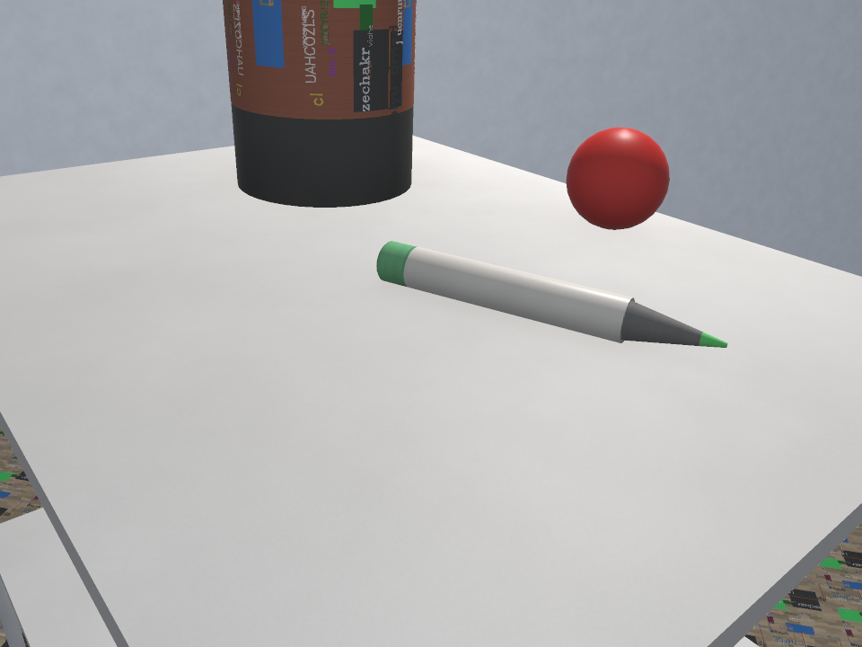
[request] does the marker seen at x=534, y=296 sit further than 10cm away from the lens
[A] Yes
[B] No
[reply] [A] Yes
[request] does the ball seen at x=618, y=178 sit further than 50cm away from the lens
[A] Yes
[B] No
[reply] [B] No
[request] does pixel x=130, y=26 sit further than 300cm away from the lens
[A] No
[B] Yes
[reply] [A] No
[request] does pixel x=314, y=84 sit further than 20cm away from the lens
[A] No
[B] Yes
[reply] [B] Yes
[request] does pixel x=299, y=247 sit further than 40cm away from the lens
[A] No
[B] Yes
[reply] [A] No
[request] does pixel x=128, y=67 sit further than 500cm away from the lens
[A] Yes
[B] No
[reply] [B] No
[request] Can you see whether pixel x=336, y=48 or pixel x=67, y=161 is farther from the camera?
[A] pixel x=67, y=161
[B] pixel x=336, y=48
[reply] [A] pixel x=67, y=161
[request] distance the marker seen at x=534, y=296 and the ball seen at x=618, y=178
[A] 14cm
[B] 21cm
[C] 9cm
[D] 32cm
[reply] [C] 9cm
